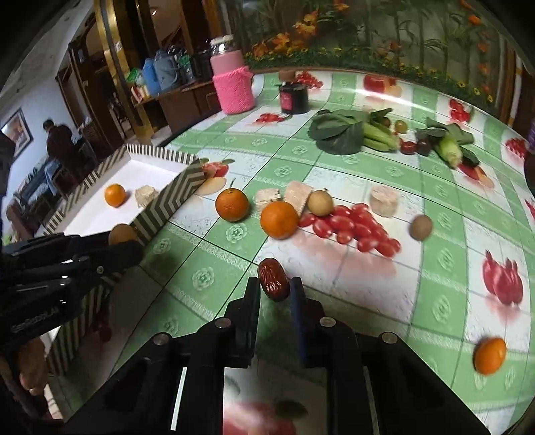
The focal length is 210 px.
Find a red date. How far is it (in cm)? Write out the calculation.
Location: (273, 277)
Edge pixels: (262, 260), (284, 299)
Size in pixels = sqrt((284 - 262)^2 + (299 - 260)^2) = 45 px
Real size ≈ 2.7 cm
Distance = focal length * real size / size in pixels = 210 * 2.7 / 45 = 12.6 cm
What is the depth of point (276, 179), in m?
0.228
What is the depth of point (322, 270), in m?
0.153
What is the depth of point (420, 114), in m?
0.304
